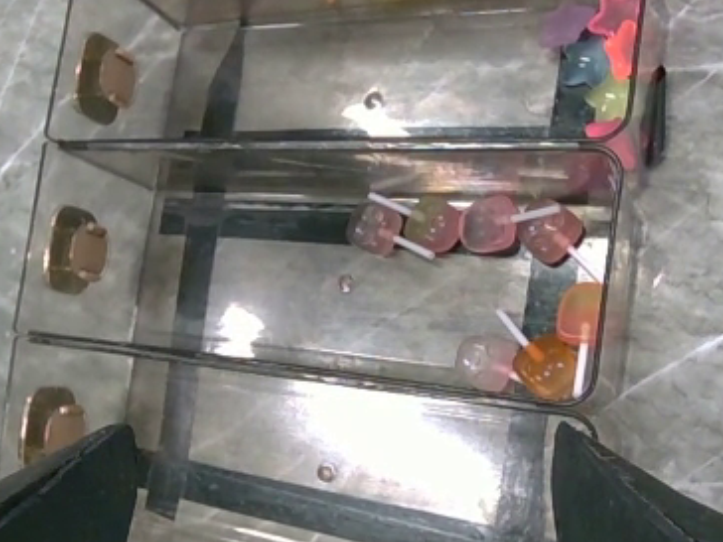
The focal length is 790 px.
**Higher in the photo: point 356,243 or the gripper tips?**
point 356,243

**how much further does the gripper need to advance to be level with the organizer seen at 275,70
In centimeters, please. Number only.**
24.2

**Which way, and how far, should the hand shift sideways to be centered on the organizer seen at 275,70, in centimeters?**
3.8 left

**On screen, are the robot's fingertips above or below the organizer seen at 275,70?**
below

